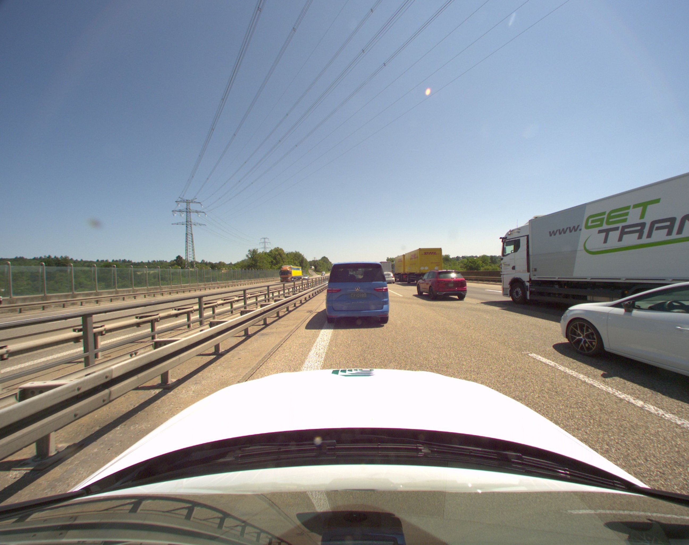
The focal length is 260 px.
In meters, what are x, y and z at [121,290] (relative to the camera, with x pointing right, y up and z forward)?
(-23.83, -1.97, 26.91)

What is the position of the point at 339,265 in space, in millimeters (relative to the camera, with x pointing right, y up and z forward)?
(-298, 138, 7396)

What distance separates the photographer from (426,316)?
8.72 m

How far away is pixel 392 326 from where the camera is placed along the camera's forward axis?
724cm

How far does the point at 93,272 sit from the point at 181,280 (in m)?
12.2

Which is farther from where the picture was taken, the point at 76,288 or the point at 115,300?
the point at 115,300

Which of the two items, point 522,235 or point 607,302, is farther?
point 522,235

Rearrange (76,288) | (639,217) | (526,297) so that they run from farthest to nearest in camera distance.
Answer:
1. (76,288)
2. (526,297)
3. (639,217)

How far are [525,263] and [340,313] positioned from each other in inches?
354

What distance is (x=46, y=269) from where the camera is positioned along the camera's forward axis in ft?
66.8

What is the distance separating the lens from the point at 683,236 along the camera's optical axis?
19.5ft

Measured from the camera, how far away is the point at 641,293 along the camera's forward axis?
3798 millimetres

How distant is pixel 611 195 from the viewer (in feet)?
24.5

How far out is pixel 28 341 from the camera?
3925mm

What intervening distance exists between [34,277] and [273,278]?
60160 mm

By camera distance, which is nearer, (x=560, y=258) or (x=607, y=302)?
(x=607, y=302)

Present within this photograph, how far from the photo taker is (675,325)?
10.8 feet

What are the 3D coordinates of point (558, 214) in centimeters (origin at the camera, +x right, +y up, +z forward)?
(761, 203, 937)

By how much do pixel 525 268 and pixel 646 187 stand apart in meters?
4.97

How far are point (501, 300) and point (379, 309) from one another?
9116 mm

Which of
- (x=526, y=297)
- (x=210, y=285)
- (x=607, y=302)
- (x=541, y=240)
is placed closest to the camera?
(x=607, y=302)

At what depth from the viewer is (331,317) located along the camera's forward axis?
7646 millimetres

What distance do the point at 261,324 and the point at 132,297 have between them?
2960 cm
